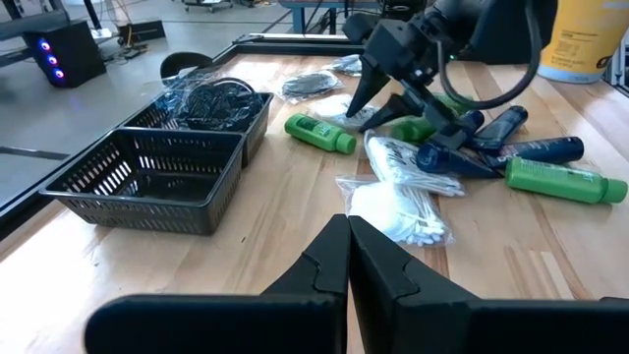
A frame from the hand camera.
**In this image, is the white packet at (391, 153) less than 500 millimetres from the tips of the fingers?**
Yes

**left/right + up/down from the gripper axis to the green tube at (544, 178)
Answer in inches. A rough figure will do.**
It's 9 inches to the right and 2 inches down in the gripper's frame.

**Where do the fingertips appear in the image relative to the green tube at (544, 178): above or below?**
In the image, the fingertips are below the green tube at (544, 178).

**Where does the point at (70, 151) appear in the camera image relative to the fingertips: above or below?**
In the camera image, the point at (70, 151) is above the fingertips.

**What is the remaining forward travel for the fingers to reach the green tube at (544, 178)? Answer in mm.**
Approximately 209 millimetres.

